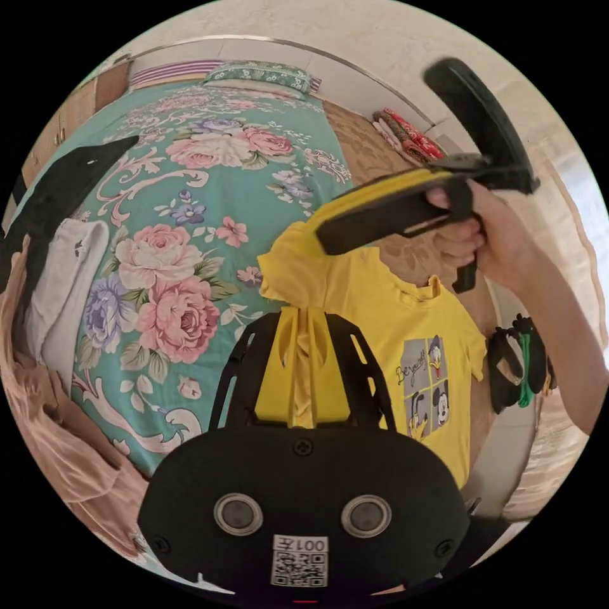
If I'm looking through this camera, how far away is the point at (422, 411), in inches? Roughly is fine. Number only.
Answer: 11
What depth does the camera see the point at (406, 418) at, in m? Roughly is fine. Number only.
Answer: 0.26
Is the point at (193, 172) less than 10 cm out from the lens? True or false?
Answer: false
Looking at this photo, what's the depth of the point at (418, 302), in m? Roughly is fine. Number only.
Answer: 0.35
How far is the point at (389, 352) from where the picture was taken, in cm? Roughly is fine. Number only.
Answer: 27
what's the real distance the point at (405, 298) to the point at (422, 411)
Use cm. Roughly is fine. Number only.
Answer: 23
